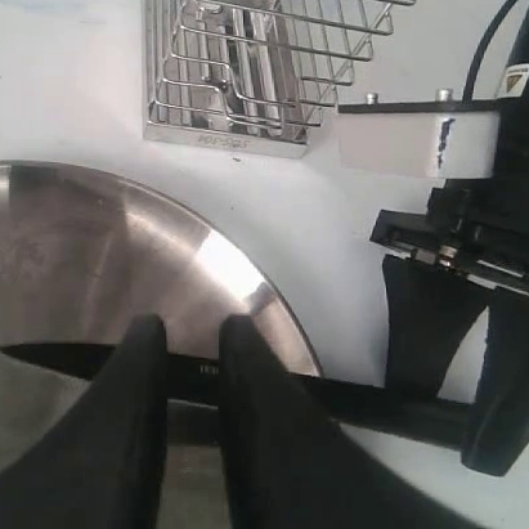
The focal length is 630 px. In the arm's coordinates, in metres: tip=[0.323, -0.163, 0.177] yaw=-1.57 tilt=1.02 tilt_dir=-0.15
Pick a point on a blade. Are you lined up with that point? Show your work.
Blade: at (54, 358)
Going straight down, the gripper lands at: (84, 520)
Error right in the picture ≈ -0.019 m
Error up in the picture ≈ 0.062 m
Picture right, in the arm's axes = (cos(yaw), sin(yaw)) = (cos(-1.57), sin(-1.57)) = (0.001, -1.000)
Picture up, in the arm's axes = (-sin(yaw), cos(yaw)) = (1.000, 0.001)
Move = error right × picture right + error up × picture up = -0.019 × (0.001, -1.000) + 0.062 × (1.000, 0.001) = (0.062, 0.019) m
Goal = tip + move = (0.323, -0.163) + (0.062, 0.019) = (0.385, -0.144) m
Distance to move = √(0.062² + 0.019²) = 0.065 m
Lined up (within 0.02 m)? 0.065 ≥ 0.02, so no
